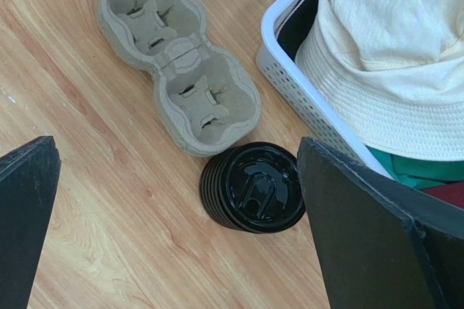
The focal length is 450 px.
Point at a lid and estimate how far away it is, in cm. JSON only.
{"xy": [260, 176], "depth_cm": 45.6}
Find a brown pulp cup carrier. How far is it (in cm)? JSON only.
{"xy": [150, 11], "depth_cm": 52.6}
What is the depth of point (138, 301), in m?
0.466
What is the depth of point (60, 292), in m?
0.445
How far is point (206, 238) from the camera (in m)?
0.505
